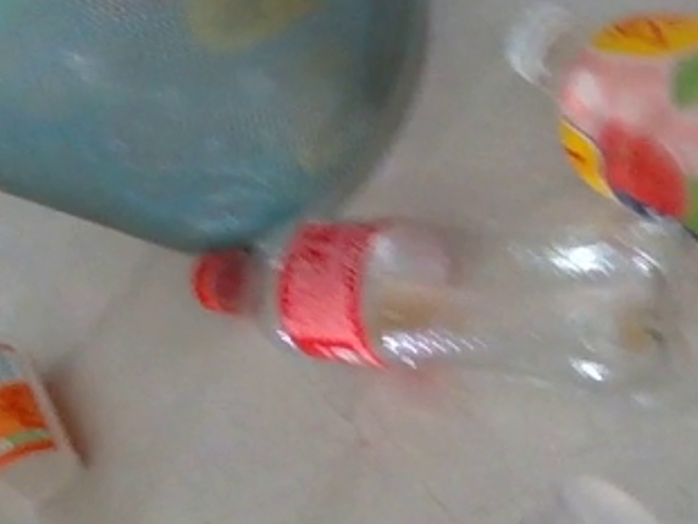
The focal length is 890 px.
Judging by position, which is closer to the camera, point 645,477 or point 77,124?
point 645,477

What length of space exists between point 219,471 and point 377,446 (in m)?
0.093

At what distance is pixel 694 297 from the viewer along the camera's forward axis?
0.330 m

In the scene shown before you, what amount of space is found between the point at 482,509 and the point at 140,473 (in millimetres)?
202

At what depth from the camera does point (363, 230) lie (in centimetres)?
36.3

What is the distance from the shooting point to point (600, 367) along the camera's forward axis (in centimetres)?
33.6

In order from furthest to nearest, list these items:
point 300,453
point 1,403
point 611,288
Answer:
point 1,403 → point 300,453 → point 611,288

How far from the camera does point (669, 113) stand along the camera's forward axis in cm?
29.0

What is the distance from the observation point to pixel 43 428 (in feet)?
1.537

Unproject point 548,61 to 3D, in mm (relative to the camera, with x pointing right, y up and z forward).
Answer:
(79, 78, 353)

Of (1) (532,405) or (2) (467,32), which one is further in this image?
(2) (467,32)

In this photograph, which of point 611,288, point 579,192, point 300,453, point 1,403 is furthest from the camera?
point 1,403

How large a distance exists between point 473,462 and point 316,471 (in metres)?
0.081

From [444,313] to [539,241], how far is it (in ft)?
0.161

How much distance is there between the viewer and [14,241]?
59.4 centimetres

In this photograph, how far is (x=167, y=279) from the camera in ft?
1.633

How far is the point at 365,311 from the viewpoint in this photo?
1.139 feet

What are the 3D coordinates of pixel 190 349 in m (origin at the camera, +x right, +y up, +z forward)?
(-0.084, -0.047, 0.473)

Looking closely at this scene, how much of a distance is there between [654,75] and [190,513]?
0.978 feet

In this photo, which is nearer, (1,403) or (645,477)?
(645,477)

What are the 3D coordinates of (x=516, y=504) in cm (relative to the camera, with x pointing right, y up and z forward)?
(6.7, -9.7, 34.4)

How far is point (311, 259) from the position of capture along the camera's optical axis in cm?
36.7

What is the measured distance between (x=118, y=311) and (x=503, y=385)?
0.822 feet
